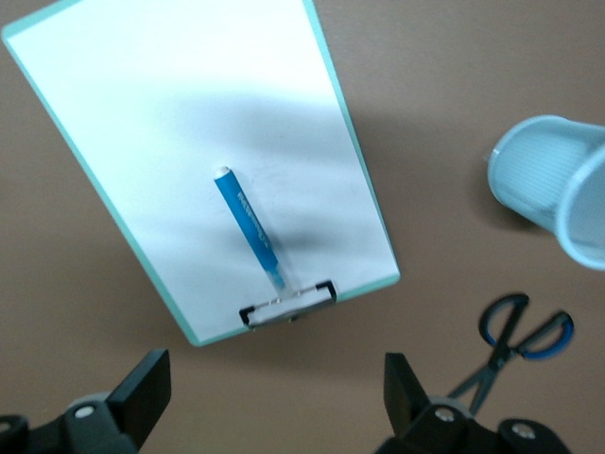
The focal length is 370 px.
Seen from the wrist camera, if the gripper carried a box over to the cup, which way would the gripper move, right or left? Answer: right
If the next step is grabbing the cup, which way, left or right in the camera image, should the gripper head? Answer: right
